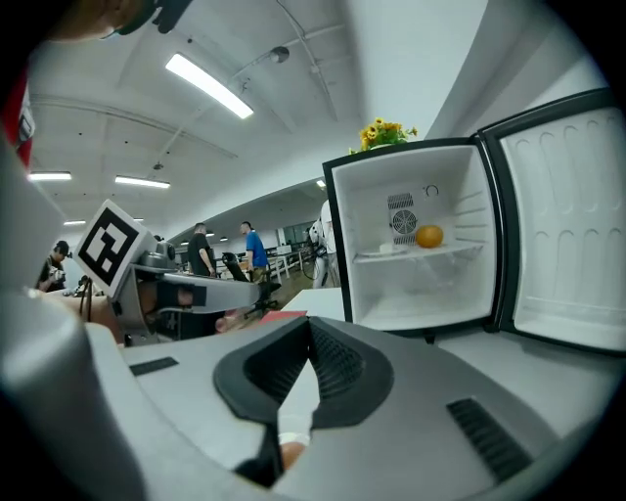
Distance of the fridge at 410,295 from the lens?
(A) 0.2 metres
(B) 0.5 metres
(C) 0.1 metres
(B) 0.5 metres
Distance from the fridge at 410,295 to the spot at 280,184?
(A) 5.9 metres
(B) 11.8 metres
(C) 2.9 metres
(C) 2.9 metres
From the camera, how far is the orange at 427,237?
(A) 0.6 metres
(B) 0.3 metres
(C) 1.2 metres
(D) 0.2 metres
(B) 0.3 metres
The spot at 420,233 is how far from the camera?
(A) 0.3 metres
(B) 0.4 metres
(B) 0.4 metres
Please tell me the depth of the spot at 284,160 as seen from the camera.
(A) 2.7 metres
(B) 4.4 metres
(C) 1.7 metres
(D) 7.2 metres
(A) 2.7 metres
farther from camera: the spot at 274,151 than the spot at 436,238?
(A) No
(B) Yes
(B) Yes
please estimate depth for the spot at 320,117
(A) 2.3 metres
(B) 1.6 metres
(A) 2.3 metres
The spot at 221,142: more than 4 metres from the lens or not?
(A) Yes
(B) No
(B) No
